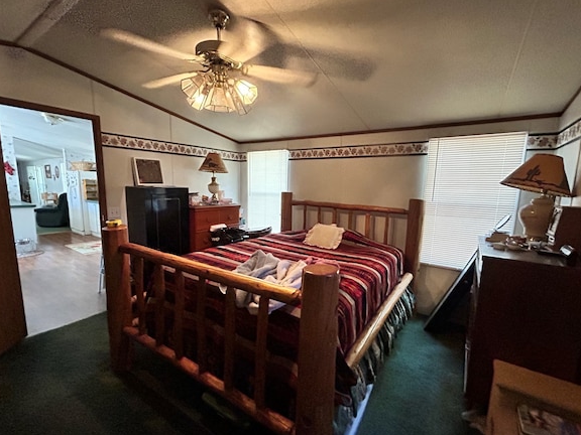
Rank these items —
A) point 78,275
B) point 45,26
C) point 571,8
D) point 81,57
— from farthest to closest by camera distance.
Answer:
point 78,275 → point 81,57 → point 45,26 → point 571,8

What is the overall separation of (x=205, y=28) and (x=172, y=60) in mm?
569

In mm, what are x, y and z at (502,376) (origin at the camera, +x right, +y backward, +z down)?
(1057, -1300, 792)

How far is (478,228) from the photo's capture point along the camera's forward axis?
247 centimetres

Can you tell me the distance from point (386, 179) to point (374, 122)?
2.04 ft

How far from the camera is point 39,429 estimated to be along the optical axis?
1.39 meters

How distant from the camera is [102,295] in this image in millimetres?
3025

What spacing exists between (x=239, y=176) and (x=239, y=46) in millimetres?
2461

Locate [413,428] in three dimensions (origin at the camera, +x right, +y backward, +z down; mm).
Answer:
(700, -1486, 1210)

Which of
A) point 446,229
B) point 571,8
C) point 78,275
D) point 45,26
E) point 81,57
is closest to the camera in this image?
point 571,8

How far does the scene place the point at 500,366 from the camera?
1369 mm

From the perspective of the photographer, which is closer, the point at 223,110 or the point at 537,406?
the point at 537,406

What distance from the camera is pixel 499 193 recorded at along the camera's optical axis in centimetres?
236

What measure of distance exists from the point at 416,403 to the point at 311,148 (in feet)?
9.02

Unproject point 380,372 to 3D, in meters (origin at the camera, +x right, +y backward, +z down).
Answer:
(0.68, -1.96, 1.17)

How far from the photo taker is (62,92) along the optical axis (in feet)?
7.61

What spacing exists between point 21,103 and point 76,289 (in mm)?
2147

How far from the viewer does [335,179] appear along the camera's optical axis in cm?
323

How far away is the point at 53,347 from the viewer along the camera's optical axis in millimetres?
2065

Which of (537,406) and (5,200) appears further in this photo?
(5,200)

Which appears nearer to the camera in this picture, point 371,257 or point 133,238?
point 371,257

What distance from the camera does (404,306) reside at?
2400 millimetres

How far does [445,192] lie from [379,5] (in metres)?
1.89
